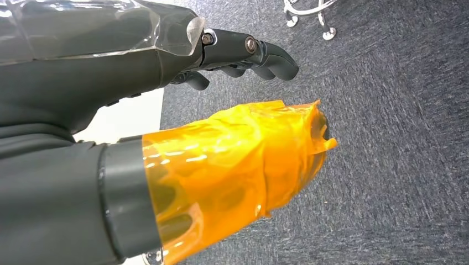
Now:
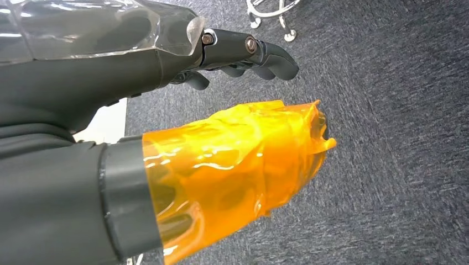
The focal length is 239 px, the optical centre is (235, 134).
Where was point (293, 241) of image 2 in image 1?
[325, 252]
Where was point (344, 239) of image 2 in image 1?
[383, 256]
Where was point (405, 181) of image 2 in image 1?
[462, 198]
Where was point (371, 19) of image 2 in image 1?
[425, 13]
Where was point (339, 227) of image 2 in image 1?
[377, 242]
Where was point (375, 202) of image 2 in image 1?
[423, 219]
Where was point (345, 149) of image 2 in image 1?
[388, 157]
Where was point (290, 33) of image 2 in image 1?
[329, 31]
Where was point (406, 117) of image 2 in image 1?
[465, 124]
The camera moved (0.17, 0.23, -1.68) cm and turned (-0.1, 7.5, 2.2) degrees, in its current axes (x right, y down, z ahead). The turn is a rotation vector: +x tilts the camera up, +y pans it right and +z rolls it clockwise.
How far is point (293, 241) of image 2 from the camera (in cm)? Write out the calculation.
Match in image 1: (325, 252)
Lens distortion: small
With the camera's turn undone = (325, 252) rotated by (0.1, -7.5, -2.2) degrees = (295, 244)
Disparity in y = 244 - 241 = 3 px, too small to triangulate
Depth ≈ 69.6 cm
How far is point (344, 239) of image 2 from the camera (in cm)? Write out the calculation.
Match in image 1: (383, 256)
Lens distortion: small
With the camera's turn undone = (383, 256) rotated by (0.1, -7.5, -2.2) degrees = (347, 242)
Disparity in x = 347 - 344 = 3 px, too small to triangulate
Depth ≈ 62.0 cm
